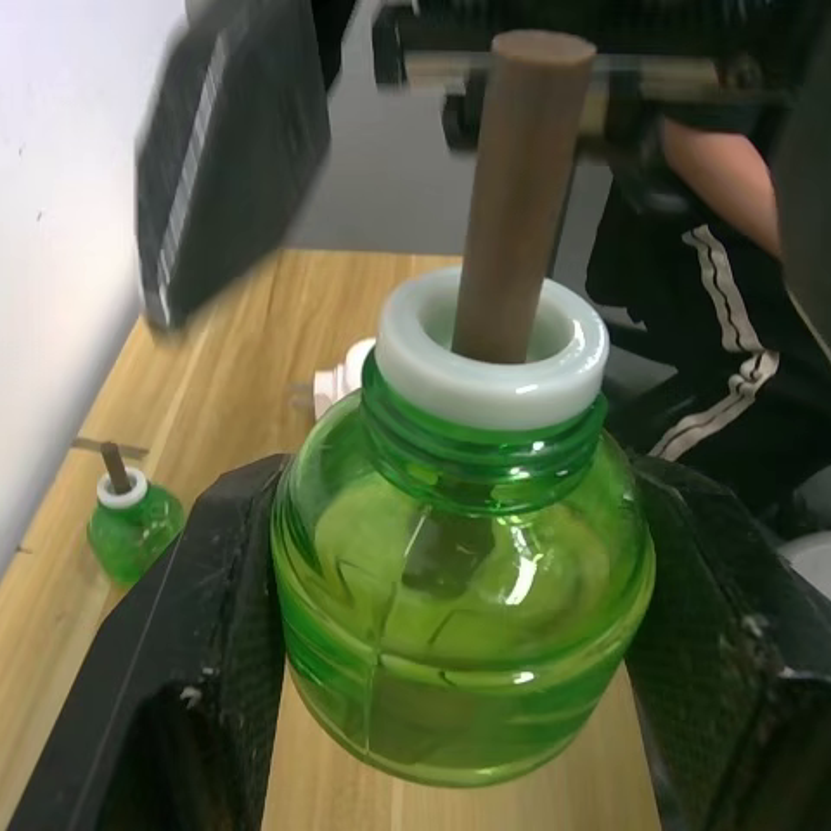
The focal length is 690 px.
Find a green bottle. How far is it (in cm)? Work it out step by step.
Position in the image: (135, 520)
Edges: (96, 557), (156, 485)
Span in pixels = sqrt((156 - 96)^2 + (557 - 485)^2) = 94 px
Physical span ≈ 4.0 cm
Depth = focal length * physical span / span in pixels = 690 * 4.0 / 94 = 29.4 cm
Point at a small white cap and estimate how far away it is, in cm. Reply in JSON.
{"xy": [547, 390], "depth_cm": 5.9}
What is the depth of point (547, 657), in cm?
6.7
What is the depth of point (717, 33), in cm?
9.1
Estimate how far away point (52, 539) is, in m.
0.338
